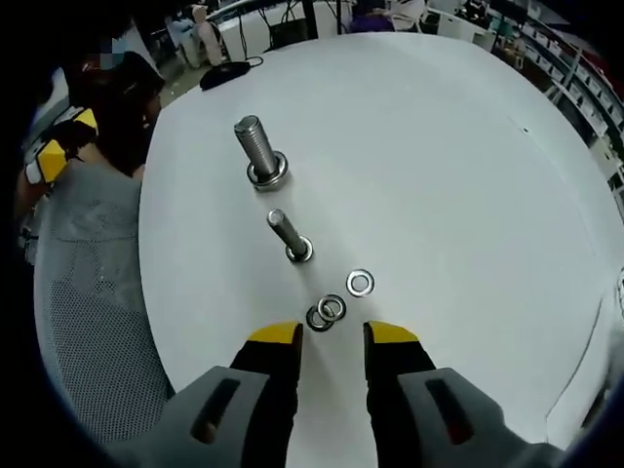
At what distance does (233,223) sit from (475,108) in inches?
14.00

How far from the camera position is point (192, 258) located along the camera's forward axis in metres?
0.161

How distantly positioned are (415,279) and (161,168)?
13.37 inches

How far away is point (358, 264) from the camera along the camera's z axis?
144 millimetres

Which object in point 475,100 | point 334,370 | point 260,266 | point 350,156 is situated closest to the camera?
point 334,370

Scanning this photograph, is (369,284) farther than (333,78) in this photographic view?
No

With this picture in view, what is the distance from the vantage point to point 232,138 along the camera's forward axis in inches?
8.36

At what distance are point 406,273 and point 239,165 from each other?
0.608 ft

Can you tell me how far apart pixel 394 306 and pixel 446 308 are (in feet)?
0.135

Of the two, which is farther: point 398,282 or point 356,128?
point 356,128

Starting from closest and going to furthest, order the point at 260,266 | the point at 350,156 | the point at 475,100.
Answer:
the point at 260,266 → the point at 350,156 → the point at 475,100

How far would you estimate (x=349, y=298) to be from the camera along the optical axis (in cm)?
13.6

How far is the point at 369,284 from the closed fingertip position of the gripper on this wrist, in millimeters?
30

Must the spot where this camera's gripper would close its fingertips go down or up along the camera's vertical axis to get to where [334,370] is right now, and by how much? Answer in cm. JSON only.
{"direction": "down", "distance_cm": 3.9}

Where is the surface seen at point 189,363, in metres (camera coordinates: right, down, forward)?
(-0.118, 0.115, 0.126)

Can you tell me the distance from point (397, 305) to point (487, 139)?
235 millimetres

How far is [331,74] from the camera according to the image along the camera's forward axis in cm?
25.0

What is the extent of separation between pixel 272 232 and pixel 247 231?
0.076 feet

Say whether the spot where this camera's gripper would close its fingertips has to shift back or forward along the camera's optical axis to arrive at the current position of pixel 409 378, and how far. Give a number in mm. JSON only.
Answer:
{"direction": "back", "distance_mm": 77}

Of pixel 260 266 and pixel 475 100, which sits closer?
pixel 260 266

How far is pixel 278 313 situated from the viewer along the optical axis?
5.41 inches

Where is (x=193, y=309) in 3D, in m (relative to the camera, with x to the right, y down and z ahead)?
(-0.112, 0.066, 0.144)

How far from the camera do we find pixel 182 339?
0.439 feet

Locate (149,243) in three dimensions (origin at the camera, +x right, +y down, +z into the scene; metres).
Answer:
(-0.201, 0.012, 0.175)

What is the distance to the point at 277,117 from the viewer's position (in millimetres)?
216

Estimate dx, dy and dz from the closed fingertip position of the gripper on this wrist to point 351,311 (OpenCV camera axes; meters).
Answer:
(0.008, -0.002, 0.005)

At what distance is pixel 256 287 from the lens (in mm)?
146
